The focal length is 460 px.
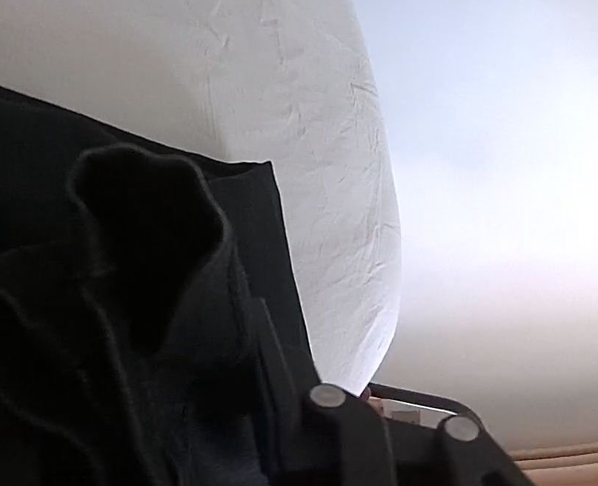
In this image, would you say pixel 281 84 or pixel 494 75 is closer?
pixel 281 84

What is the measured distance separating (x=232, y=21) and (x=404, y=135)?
4.388 feet

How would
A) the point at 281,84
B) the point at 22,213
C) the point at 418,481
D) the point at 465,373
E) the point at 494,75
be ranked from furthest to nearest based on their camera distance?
1. the point at 465,373
2. the point at 494,75
3. the point at 281,84
4. the point at 22,213
5. the point at 418,481

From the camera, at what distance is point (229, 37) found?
0.236 meters

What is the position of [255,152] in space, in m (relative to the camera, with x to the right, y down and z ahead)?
(-0.024, -0.051, 0.253)

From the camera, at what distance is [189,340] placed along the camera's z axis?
0.304 ft

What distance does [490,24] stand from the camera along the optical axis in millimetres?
1253

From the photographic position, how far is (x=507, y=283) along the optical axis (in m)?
1.688

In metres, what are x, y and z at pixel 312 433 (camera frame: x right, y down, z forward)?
(0.004, 0.037, 0.084)

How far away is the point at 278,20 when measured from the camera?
284mm

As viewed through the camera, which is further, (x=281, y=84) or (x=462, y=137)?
(x=462, y=137)

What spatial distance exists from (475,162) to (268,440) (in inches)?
61.04

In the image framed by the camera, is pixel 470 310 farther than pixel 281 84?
Yes

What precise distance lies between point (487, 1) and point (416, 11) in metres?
0.251

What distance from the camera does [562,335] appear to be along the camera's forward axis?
174.9cm

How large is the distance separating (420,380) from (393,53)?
1.468m

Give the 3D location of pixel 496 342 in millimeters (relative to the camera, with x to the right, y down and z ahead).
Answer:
(888, 451, 1854)

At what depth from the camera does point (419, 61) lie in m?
1.367

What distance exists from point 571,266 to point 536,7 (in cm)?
95.1

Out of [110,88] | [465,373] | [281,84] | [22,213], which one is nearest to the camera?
[22,213]

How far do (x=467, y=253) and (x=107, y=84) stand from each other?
1.665 meters

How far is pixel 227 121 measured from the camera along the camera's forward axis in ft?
0.759

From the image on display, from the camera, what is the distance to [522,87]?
4.306 feet
